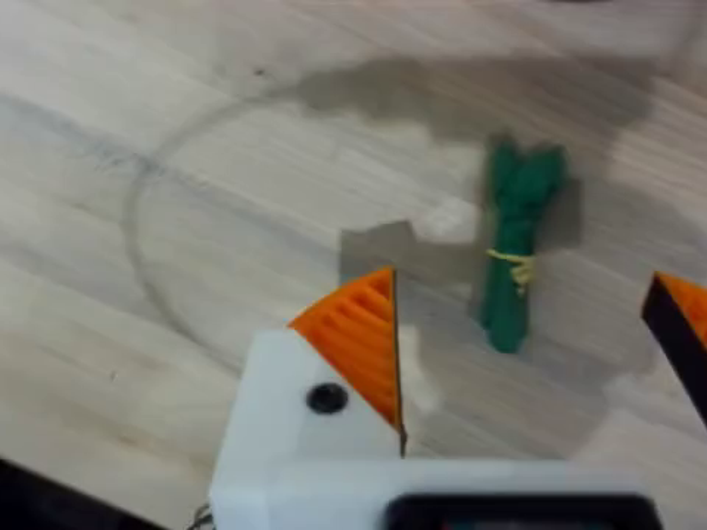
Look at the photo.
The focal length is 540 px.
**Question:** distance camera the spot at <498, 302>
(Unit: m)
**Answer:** 0.260 meters

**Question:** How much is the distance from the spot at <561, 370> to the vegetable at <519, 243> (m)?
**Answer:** 0.081 meters

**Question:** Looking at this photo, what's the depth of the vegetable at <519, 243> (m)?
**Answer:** 0.252 meters

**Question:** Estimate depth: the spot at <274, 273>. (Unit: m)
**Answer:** 0.298 meters

